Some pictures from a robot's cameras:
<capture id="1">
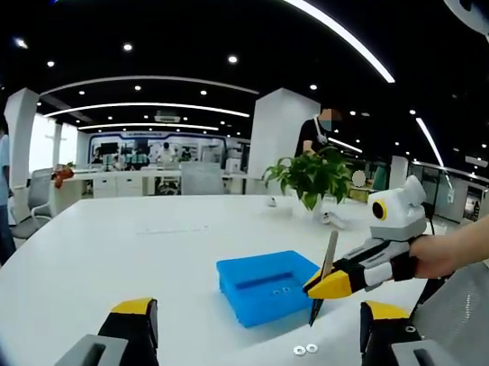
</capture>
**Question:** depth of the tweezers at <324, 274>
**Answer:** Approximately 0.18 m

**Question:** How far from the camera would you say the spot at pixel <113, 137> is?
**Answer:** Approximately 4.59 m

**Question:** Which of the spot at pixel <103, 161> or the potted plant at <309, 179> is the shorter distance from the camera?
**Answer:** The potted plant at <309, 179>

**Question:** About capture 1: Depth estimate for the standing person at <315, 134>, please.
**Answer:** Approximately 1.52 m

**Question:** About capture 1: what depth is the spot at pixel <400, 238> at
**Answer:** Approximately 0.16 m

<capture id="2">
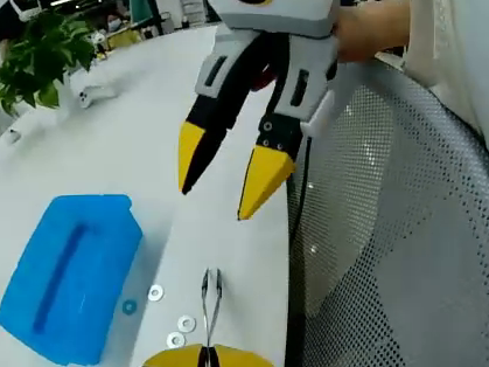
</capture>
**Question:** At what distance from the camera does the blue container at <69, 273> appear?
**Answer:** Approximately 0.21 m

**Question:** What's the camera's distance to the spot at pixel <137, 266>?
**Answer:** Approximately 0.22 m

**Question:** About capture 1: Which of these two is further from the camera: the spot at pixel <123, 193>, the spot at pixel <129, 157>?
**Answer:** The spot at pixel <129, 157>

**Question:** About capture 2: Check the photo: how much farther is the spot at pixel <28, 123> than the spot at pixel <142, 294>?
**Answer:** Approximately 0.45 m

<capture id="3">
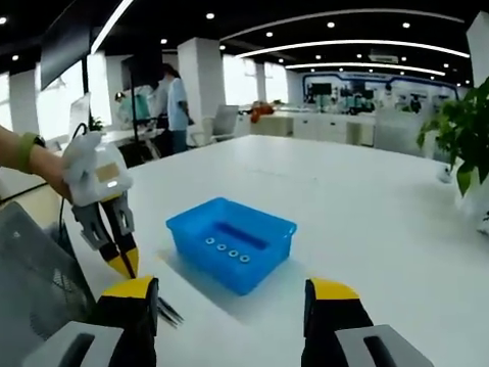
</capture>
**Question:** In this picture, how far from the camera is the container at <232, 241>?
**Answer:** Approximately 0.35 m

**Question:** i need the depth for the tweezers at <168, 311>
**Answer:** Approximately 0.22 m

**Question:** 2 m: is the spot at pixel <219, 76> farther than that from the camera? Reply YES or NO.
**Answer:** YES

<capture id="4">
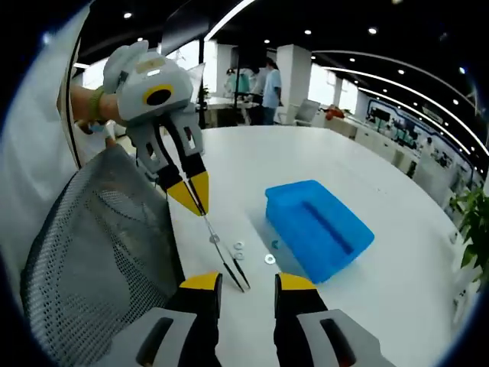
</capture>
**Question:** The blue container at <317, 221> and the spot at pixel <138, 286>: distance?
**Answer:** Approximately 0.30 m

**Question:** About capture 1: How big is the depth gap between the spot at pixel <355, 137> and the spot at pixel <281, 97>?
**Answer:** Approximately 1.49 m

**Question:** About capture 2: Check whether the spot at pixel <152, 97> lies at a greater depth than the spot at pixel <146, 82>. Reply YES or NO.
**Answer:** NO

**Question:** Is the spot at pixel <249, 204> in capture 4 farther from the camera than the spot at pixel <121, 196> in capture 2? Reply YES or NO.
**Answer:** YES

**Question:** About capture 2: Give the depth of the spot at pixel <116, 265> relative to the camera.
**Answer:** Approximately 0.19 m

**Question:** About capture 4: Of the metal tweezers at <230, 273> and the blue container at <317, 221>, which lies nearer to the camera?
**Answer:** The metal tweezers

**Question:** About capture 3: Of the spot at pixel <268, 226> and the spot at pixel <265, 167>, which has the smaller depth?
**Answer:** The spot at pixel <268, 226>

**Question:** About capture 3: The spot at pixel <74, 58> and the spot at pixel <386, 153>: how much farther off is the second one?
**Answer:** Approximately 0.32 m

